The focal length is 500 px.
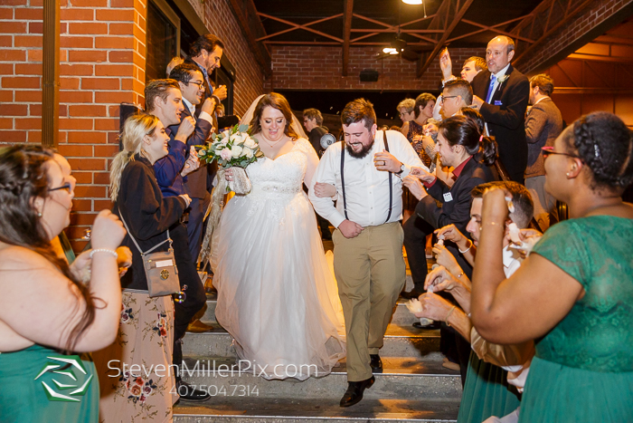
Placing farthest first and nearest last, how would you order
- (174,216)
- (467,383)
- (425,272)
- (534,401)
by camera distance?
1. (425,272)
2. (174,216)
3. (467,383)
4. (534,401)

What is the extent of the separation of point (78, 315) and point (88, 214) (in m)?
2.28

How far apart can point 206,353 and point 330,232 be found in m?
4.23

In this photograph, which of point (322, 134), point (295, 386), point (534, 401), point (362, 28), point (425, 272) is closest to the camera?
point (534, 401)

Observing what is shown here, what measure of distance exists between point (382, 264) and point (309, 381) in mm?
1007

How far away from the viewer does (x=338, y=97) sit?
11898 millimetres

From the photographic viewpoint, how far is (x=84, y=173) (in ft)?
11.5

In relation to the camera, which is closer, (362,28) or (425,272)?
(425,272)

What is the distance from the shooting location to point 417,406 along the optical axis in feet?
11.5

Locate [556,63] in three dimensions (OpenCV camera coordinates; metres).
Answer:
(4.70, -2.88, 9.73)

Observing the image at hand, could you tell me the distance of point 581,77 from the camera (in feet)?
34.1

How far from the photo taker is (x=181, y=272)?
11.0ft

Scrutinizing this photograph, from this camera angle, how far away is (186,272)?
335 centimetres

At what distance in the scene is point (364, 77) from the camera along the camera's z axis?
11430 mm

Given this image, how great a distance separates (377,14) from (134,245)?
8.76 metres

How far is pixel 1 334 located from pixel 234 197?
2700 mm

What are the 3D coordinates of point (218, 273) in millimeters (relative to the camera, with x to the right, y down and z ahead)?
(-781, 489, 3957)

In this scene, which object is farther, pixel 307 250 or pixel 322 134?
pixel 322 134

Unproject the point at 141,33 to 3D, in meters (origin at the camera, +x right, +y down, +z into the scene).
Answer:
(-1.30, -1.32, 3.71)

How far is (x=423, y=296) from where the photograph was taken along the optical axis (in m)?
2.05

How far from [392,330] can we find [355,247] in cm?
118

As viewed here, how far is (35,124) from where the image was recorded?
3.46 m

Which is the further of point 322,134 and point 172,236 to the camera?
point 322,134
